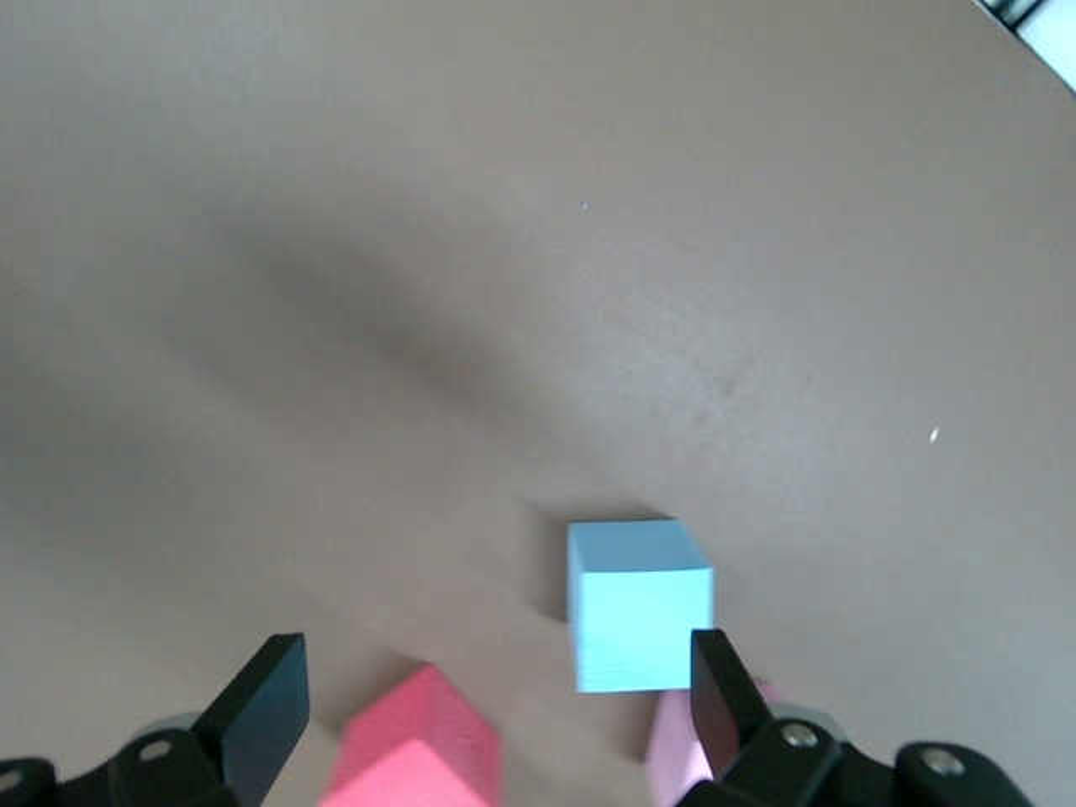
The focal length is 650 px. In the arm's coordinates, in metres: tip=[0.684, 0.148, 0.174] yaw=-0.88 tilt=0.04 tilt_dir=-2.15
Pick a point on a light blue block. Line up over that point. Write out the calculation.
Light blue block: pixel (641, 624)
Going straight down, the gripper lands at: (513, 468)
Offset right in the image ≈ 0.057 m
Offset up in the image ≈ -0.059 m
Image right, in the arm's axes = (cos(yaw), sin(yaw)) = (cos(-0.88), sin(-0.88)) = (0.637, -0.771)
Image up, in the arm's axes = (-sin(yaw), cos(yaw)) = (0.771, 0.637)
Move = offset right × image right + offset up × image up = 0.057 × (0.637, -0.771) + (-0.059) × (0.771, 0.637) = (-0.009, -0.082) m
New position = tip + move = (0.684, 0.148) + (-0.009, -0.082) = (0.675, 0.066) m
Length of the move = √((-0.009)² + (-0.082)²) = 0.082 m
Lined up already (within 0.02 m)? 0.082 ≥ 0.02, so no
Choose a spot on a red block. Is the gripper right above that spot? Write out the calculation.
Red block: pixel (414, 748)
Going straight down, the gripper lands at: (513, 468)
Offset right in the image ≈ -0.048 m
Offset up in the image ≈ -0.120 m
Image right, in the arm's axes = (cos(yaw), sin(yaw)) = (cos(-0.88), sin(-0.88)) = (0.637, -0.771)
Image up, in the arm's axes = (-sin(yaw), cos(yaw)) = (0.771, 0.637)
Move = offset right × image right + offset up × image up = -0.048 × (0.637, -0.771) + (-0.120) × (0.771, 0.637) = (-0.123, -0.039) m
New position = tip + move = (0.684, 0.148) + (-0.123, -0.039) = (0.561, 0.109) m
Length of the move = √((-0.123)² + (-0.039)²) = 0.129 m
Lined up (within 0.02 m)? 0.129 ≥ 0.02, so no
